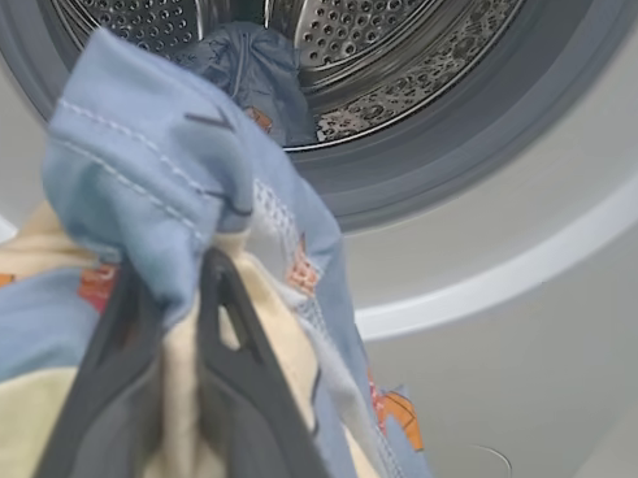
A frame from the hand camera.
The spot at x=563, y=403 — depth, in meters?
The depth is 0.515 m.
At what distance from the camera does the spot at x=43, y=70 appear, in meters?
Roughly 0.290 m.
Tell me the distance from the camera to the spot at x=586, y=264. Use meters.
I'd say 0.417 m.
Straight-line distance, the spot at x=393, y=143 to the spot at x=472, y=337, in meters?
About 0.136 m apart.
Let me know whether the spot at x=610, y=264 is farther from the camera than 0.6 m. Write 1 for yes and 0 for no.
0
